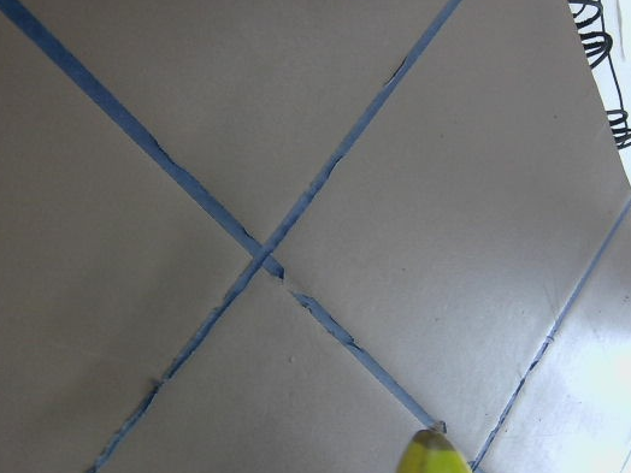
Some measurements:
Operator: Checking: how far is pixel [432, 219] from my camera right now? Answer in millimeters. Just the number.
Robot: 496
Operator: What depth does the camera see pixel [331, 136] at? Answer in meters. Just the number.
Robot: 0.409
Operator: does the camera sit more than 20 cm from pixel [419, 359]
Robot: yes
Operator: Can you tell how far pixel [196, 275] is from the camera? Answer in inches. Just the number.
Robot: 14.2
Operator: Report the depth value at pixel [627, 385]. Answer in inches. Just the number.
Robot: 33.2
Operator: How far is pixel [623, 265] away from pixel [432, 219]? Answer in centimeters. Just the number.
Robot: 39.9
